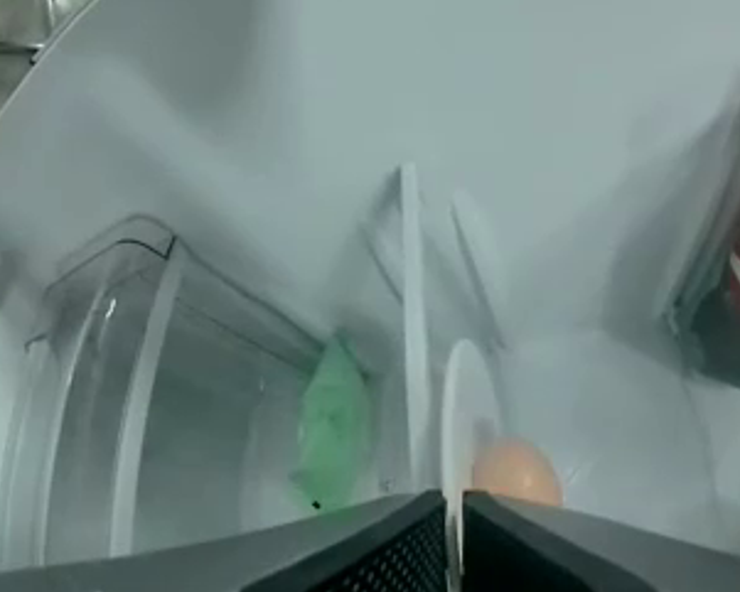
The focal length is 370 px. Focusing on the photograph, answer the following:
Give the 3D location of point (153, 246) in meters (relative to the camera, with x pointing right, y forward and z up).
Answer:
(-0.139, 0.233, 0.032)

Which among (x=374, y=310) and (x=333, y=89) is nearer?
(x=333, y=89)

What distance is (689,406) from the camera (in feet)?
0.899

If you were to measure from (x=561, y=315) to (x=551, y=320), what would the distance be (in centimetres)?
1.2

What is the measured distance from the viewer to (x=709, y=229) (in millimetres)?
207

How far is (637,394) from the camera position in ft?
1.008

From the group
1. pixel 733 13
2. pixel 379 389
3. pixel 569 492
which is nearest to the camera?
pixel 733 13

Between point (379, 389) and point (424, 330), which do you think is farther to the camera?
point (379, 389)

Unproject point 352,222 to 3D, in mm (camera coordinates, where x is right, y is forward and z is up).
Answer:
(-12, 239, 47)

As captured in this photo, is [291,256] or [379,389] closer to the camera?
[291,256]

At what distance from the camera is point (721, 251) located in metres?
0.220

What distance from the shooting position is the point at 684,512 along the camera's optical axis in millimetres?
233

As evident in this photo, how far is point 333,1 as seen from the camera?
0.132 m

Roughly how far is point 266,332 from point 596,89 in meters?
0.310

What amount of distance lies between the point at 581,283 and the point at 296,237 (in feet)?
0.764

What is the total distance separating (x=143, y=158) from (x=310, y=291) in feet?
0.500

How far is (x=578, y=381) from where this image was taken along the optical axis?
13.55 inches

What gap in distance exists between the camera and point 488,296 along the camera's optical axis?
29.6 centimetres

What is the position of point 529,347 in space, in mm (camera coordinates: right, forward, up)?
(176, 384, -57)

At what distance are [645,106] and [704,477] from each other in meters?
0.336

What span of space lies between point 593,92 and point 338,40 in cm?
12.2

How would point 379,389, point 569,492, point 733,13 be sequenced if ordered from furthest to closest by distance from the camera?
point 379,389 → point 569,492 → point 733,13

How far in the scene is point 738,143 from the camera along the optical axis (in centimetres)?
14.7
